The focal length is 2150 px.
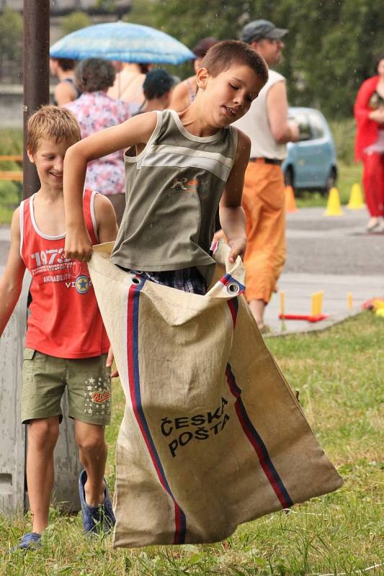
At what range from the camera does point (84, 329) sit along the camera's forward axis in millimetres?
7660

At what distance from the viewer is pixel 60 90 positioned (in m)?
16.7

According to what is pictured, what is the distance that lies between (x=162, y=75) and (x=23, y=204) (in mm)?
8308

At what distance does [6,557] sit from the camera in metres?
7.51

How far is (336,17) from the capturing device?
76.3 m

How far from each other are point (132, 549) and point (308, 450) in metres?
1.03

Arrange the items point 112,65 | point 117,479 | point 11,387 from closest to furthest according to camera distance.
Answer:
point 117,479 < point 11,387 < point 112,65

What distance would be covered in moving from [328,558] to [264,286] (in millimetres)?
8767

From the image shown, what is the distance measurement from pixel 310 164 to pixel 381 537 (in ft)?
129

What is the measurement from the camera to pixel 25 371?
784 centimetres

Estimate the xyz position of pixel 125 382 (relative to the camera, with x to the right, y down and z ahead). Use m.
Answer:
(-0.20, 0.29, 6.48)

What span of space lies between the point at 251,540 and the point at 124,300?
1.60 m

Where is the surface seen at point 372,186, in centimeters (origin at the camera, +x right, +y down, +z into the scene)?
(226, -126, 2682)

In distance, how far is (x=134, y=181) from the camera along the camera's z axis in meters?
7.13

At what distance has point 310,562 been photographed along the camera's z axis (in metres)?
7.16

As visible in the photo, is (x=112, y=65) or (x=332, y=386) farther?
(x=112, y=65)

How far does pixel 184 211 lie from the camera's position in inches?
278

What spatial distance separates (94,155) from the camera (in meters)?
6.91

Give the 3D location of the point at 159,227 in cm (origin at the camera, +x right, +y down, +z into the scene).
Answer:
(-11, -20, 706)

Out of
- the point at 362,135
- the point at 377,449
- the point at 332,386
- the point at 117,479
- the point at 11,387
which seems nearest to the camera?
the point at 117,479

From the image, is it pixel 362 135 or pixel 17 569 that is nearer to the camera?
pixel 17 569

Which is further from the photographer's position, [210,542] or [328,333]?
[328,333]

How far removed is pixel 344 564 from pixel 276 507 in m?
0.35
